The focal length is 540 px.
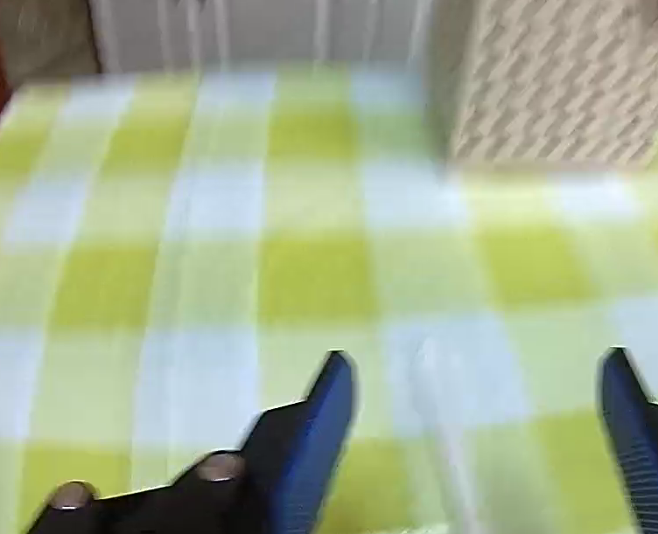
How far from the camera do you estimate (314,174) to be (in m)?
0.314

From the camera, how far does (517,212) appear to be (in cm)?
29.1

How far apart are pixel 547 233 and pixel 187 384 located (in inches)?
7.98

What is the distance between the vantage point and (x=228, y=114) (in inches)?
13.98

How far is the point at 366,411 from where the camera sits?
0.715 ft

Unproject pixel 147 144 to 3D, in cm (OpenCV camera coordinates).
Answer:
(-12.3, -7.6, 33.6)

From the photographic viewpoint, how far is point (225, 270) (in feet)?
0.879

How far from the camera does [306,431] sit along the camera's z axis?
0.307ft

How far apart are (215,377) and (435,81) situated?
0.217 metres

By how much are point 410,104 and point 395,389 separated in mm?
218

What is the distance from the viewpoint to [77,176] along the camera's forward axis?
1.044ft

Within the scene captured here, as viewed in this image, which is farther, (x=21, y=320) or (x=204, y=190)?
(x=204, y=190)

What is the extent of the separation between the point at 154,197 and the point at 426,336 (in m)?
0.175

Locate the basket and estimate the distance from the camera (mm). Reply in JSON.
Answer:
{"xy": [565, 65], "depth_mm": 245}

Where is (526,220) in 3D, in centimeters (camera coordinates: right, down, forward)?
(11.0, -2.6, 28.6)

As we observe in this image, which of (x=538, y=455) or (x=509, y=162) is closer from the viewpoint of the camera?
(x=538, y=455)

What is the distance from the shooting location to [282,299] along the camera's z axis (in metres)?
0.257

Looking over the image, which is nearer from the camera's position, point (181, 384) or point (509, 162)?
point (181, 384)

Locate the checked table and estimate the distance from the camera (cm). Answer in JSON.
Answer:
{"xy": [145, 197], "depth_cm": 30.4}
